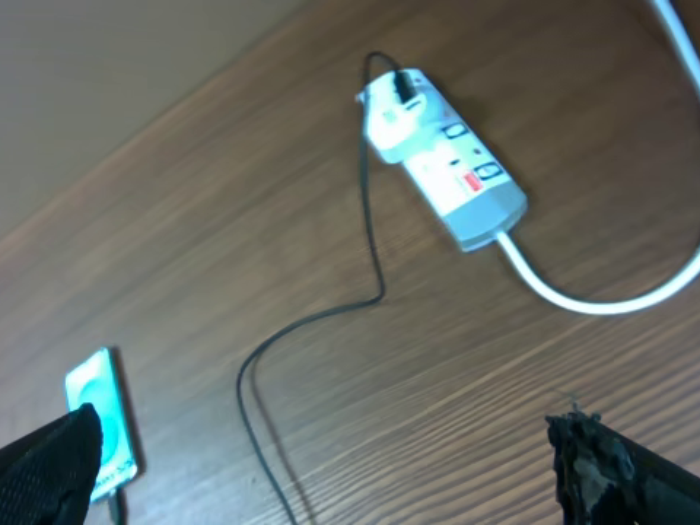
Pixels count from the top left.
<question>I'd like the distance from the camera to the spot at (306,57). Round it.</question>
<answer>0.57 metres</answer>
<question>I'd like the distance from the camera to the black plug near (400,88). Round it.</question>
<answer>0.42 metres</answer>
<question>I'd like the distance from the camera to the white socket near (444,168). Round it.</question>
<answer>0.42 metres</answer>
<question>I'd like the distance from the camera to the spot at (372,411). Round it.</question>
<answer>0.39 metres</answer>
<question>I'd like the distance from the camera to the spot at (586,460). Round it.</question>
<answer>0.09 metres</answer>
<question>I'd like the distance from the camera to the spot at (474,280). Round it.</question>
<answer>0.40 metres</answer>
